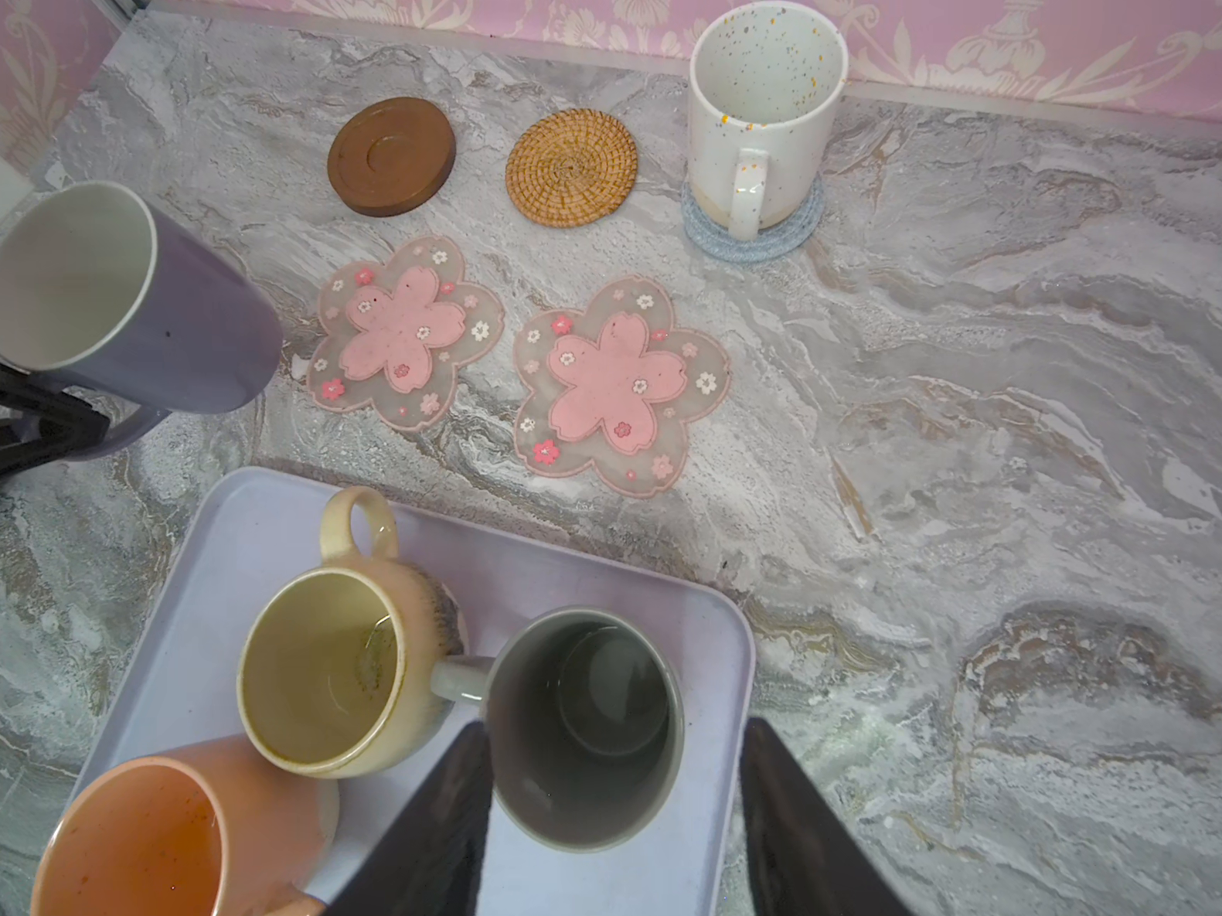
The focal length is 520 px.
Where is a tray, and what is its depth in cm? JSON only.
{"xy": [651, 880], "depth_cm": 27.9}
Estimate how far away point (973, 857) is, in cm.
26.7
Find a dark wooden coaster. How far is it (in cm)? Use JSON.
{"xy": [393, 149], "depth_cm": 44.6}
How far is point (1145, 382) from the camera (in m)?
0.324
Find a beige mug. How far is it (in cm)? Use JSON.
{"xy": [352, 632], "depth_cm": 30.5}
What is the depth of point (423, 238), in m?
0.422
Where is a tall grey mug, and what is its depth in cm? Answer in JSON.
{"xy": [84, 253], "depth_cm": 26.9}
